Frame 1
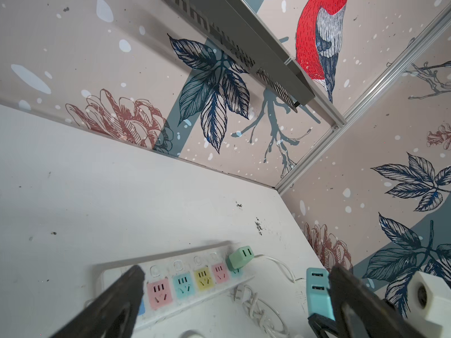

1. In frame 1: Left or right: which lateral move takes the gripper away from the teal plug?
left
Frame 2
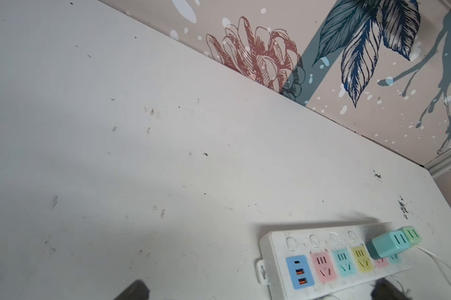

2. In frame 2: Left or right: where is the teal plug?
right
